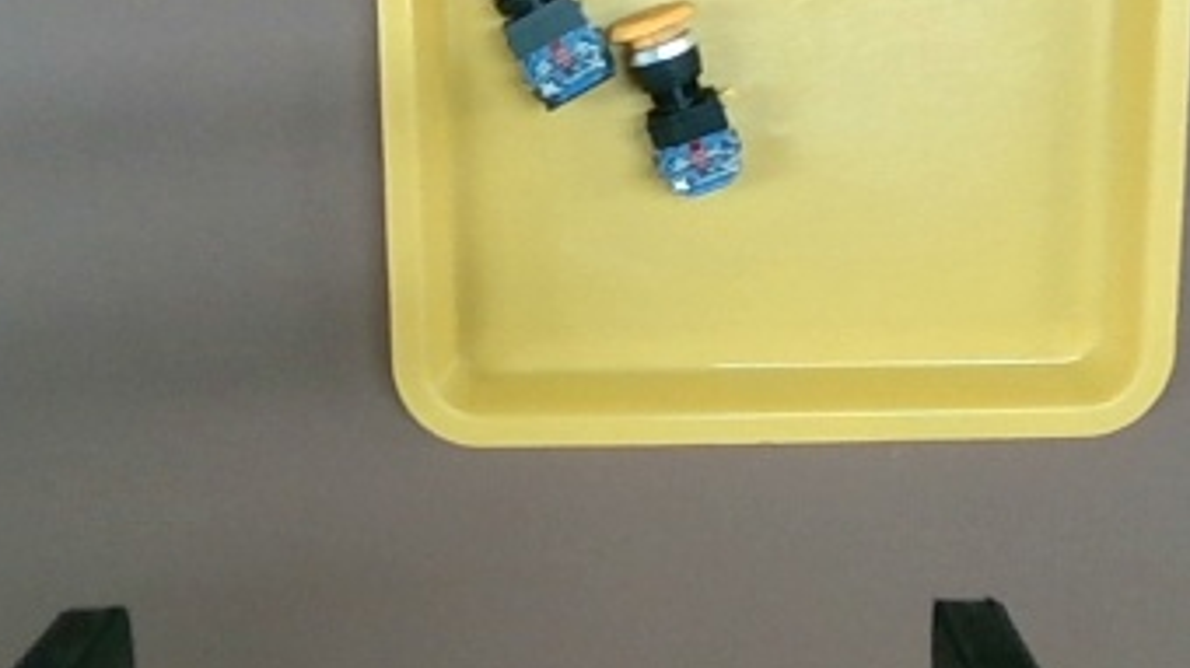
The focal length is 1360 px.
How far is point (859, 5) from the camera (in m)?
0.575
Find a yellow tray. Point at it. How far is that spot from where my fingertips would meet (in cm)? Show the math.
Where the fingertips would meet: pixel (535, 627), depth ≈ 16.4 cm
Yellow tray: pixel (1107, 131), depth ≈ 58.1 cm
Ahead = object depth - fingertip depth = 58.1 - 16.4 = 41.7 cm
Right of the fingertips ≈ 21.8 cm
Down from the fingertips ≈ -6.1 cm
Total distance = √(ahead² + right² + down²) = √(41.7² + 21.8² + (-6.1)²) = 47.4 cm
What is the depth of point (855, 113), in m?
0.582
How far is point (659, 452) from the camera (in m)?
0.605
